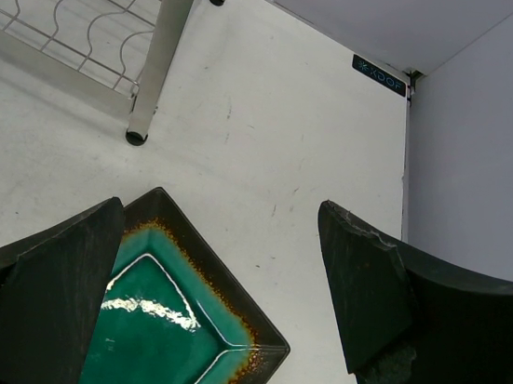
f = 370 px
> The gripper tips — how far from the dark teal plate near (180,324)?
It's 22.7 centimeters.
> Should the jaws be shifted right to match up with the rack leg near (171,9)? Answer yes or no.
No.
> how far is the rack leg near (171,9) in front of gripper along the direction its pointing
Something like 15.2 centimeters.
